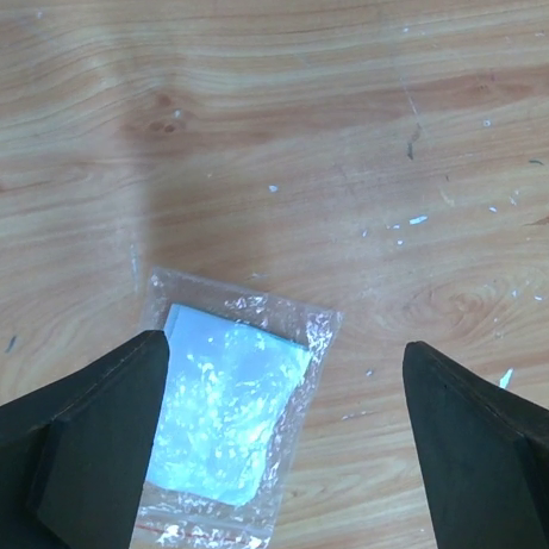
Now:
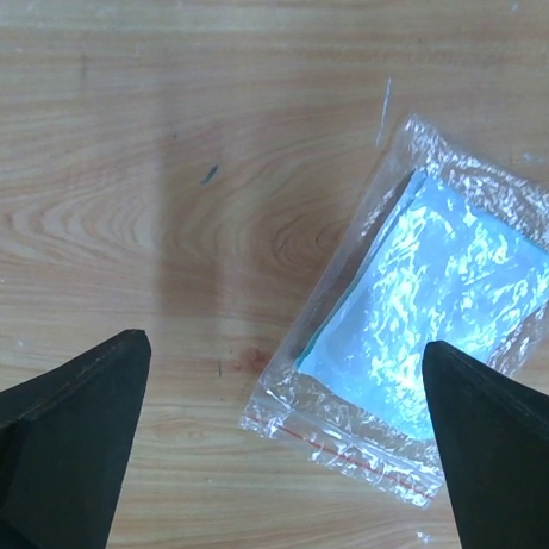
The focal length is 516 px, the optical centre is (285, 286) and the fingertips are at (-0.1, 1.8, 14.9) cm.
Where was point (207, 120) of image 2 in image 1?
out of view
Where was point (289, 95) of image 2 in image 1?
[55, 273]
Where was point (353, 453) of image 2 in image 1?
[190, 528]
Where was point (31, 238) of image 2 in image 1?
out of view
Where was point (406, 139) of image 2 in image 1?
[157, 283]
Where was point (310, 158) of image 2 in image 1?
[87, 314]
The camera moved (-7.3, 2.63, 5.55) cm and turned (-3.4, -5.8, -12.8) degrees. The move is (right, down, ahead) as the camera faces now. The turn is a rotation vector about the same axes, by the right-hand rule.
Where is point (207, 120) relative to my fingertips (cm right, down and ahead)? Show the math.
In image 1: out of view, so can't triangulate
Estimated depth ≈ 17.7 cm
Right of the camera = (x - centre x) * depth / focal length = (207 - 285) * 17.7 / 516 = -2.7 cm
Down from the camera = (y - centre y) * depth / focal length = (120 - 286) * 17.7 / 516 = -5.7 cm
Offset = (right, down, depth) - fingertips = (-2.7, -5.7, 17.7) - (-0.1, 1.8, 14.9) = (-2.6, -7.5, 2.8) cm
Between the fingers? no
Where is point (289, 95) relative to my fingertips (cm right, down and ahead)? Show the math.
In image 1: (55, 273)
Lens distortion: small
Corrected for the turn = (55, 273) rotated by (3.4, 5.8, 12.8) degrees = (125, 200)
Parallax in x = 125 - 289 = -164 px
Pixels from centre = 125 - 285 = -160 px
Depth = (focal length * move right - pixels from centre * move ahead) / parallax = (516 * (-7.3) - (-160) * 5.55) / (-164) = (-3766.8 - (-888)) / (-164) = -2878.8 / (-164) = 17.6 cm
Right of the camera = (x - centre x) * depth / focal length = (289 - 285) * 17.6 / 516 = 0.1 cm
Down from the camera = (y - centre y) * depth / focal length = (95 - 286) * 17.6 / 516 = -6.5 cm
Offset = (right, down, depth) - fingertips = (0.1, -6.5, 17.6) - (-0.1, 1.8, 14.9) = (0.2, -8.3, 2.7) cm
Between the fingers? no
